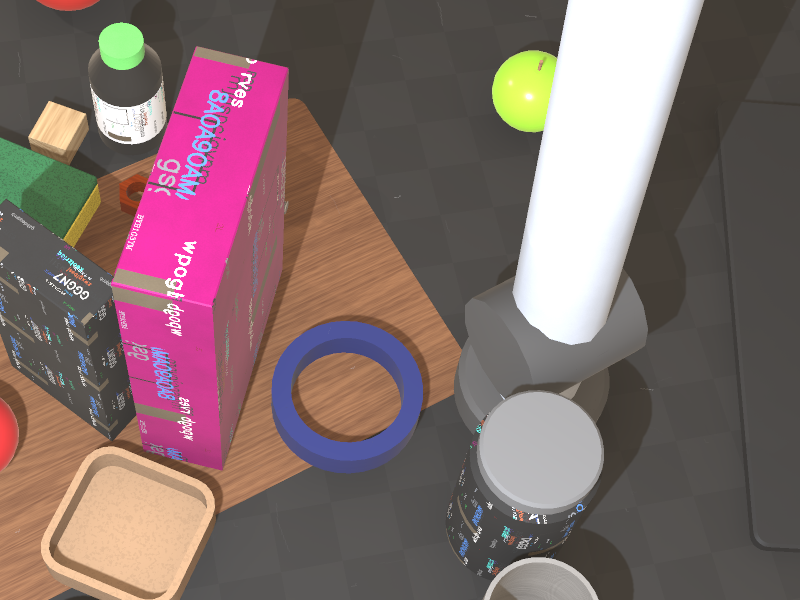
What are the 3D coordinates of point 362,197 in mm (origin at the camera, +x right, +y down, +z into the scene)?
(-28, -75, 1068)

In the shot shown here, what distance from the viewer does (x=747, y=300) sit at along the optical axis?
1043mm

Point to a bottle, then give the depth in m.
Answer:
[127,91], 1.000 m

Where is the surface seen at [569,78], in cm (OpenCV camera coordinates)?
(8.0, -10.5, 68.9)

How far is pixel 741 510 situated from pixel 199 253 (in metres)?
0.437

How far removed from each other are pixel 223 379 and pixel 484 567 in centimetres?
21.1

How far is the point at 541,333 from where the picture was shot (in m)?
0.867

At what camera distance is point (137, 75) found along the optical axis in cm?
99.7

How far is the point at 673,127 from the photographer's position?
1.121 metres

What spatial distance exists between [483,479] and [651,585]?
186 millimetres

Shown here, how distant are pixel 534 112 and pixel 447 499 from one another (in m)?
0.295

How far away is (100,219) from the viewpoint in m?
1.040

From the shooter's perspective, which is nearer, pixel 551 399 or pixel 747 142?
pixel 551 399

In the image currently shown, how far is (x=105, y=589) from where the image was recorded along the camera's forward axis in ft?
2.938

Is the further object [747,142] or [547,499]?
[747,142]

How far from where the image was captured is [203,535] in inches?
36.09

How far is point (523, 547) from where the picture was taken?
0.871 metres

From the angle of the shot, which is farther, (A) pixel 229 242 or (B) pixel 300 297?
(B) pixel 300 297
